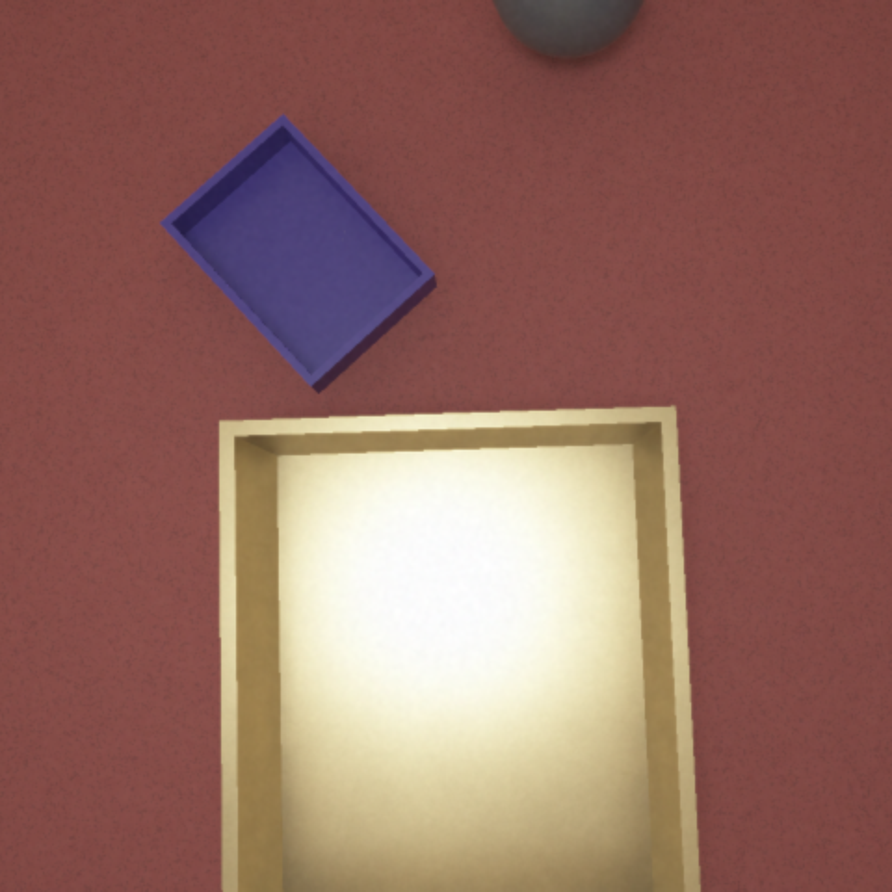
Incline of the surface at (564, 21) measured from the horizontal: 63°
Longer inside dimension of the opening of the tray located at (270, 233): 74 mm
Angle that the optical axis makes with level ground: 84°
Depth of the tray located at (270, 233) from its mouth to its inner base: 15 mm
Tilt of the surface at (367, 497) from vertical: 90°
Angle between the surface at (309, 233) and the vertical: 90°
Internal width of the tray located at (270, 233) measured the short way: 53 mm
